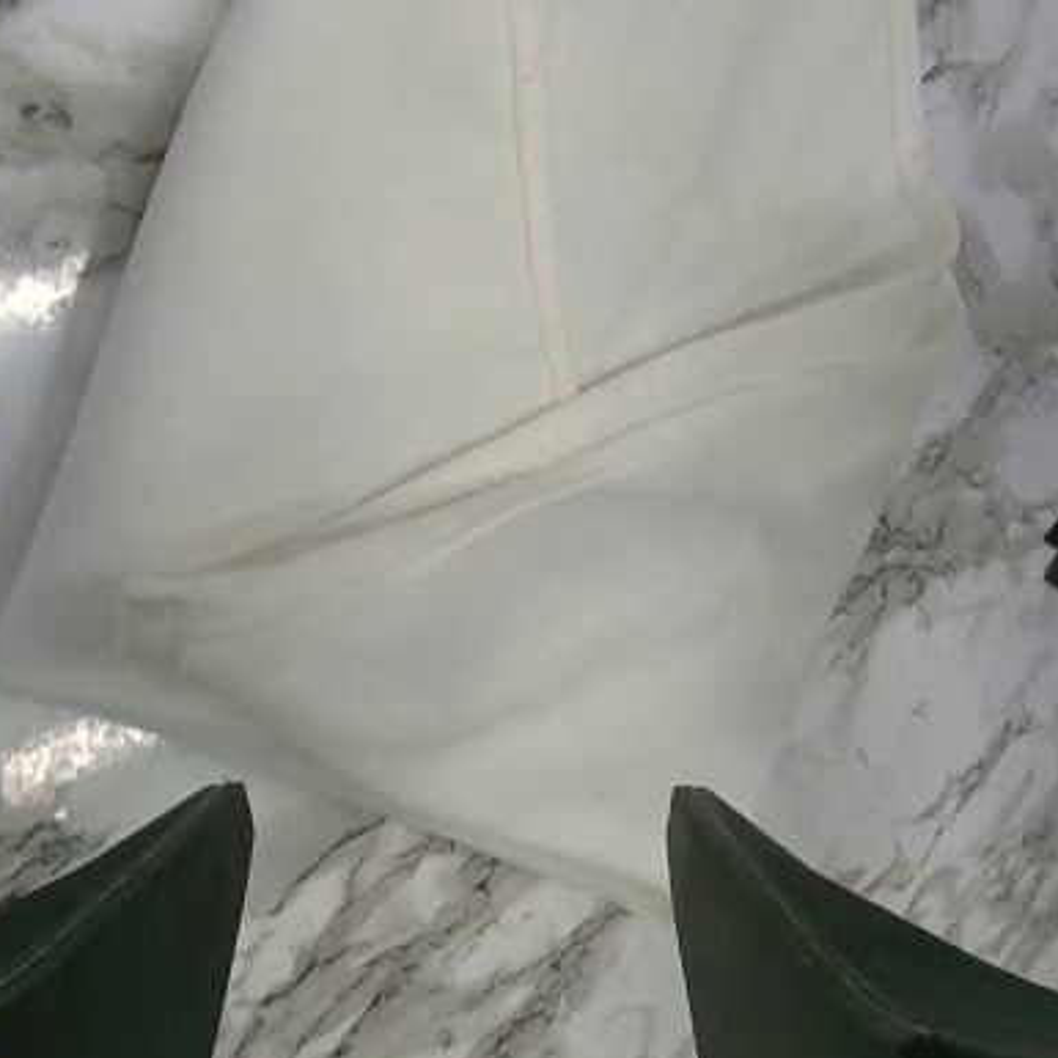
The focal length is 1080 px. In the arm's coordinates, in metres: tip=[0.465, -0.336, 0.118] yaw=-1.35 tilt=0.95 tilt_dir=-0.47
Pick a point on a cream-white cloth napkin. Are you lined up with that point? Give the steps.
Cream-white cloth napkin: pixel (534, 322)
Going straight down, the gripper lands at: (167, 697)
Error right in the image ≈ 0.091 m
Error up in the image ≈ 0.079 m
Image right, in the arm's axes = (cos(yaw), sin(yaw)) = (cos(-1.35), sin(-1.35)) = (0.219, -0.976)
Image up, in the arm's axes = (-sin(yaw), cos(yaw)) = (0.976, 0.219)
Move = error right × image right + error up × image up = 0.091 × (0.219, -0.976) + 0.079 × (0.976, 0.219) = (0.097, -0.072) m
New position = tip + move = (0.465, -0.336) + (0.097, -0.072) = (0.562, -0.408) m
Distance to move = √(0.097² + (-0.072)²) = 0.121 m
Lined up (within 0.02 m)? 0.121 ≥ 0.02, so no
